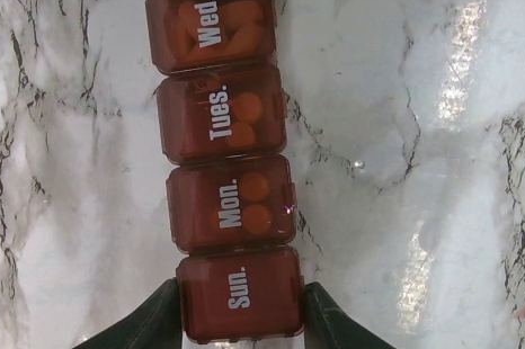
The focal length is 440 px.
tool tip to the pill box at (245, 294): 9 mm
